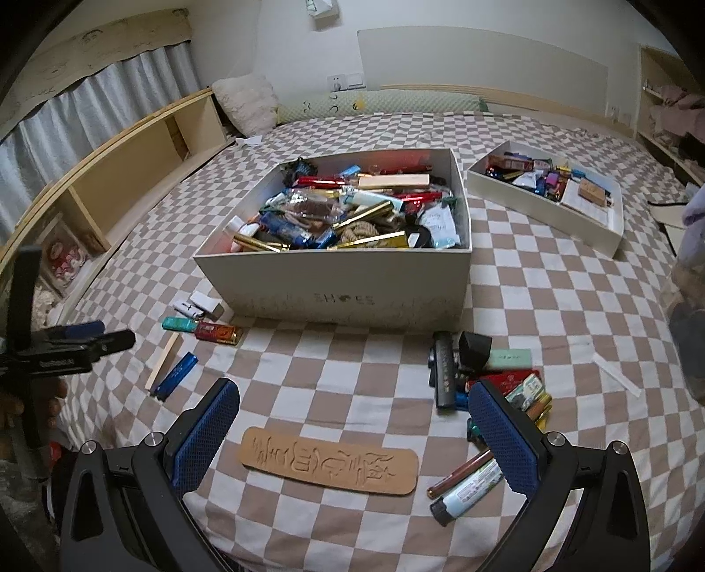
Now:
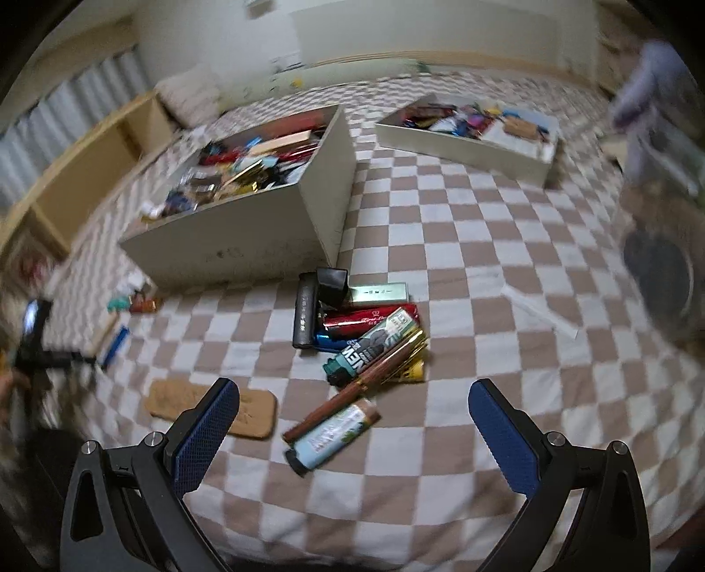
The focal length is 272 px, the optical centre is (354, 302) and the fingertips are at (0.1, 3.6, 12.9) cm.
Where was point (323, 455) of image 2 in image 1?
[468, 504]
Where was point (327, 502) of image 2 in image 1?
[468, 543]
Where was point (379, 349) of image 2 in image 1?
[518, 411]
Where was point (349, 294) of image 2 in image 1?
[489, 359]
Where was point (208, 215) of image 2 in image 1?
[347, 258]
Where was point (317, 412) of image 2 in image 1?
[465, 468]
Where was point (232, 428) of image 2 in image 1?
[366, 486]
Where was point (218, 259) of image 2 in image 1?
[337, 301]
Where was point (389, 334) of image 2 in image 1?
[526, 398]
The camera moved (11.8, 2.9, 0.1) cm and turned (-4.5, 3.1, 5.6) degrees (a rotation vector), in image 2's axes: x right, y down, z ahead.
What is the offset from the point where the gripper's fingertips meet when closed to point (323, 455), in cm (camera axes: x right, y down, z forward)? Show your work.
In image 1: (468, 504)
Lens distortion: too large to triangulate
Depth ≈ 17.1 cm
Right of the camera ≈ -2.2 cm
Down from the camera ≈ 10.9 cm
Offset = (right, down, depth) - fingertips = (-2.2, 10.9, 17.1) - (0.1, 3.6, 12.9) = (-2.3, 7.3, 4.2) cm
Between the fingers? no
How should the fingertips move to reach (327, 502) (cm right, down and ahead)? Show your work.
In image 1: (468, 543)
Lens distortion: too large to triangulate
Depth ≈ 15.5 cm
Right of the camera ≈ -1.9 cm
Down from the camera ≈ 14.4 cm
Offset = (right, down, depth) - fingertips = (-1.9, 14.4, 15.5) - (0.1, 3.6, 12.9) = (-2.0, 10.8, 2.6) cm
Between the fingers? no
